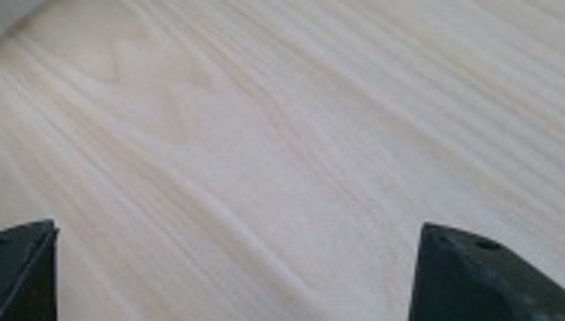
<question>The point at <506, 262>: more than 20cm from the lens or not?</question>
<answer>no</answer>
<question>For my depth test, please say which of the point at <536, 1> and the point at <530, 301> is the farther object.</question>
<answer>point at <536, 1></answer>
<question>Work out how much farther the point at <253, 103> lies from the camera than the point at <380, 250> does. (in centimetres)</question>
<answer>3.7</answer>
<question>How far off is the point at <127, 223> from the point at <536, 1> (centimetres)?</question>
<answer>15.4</answer>
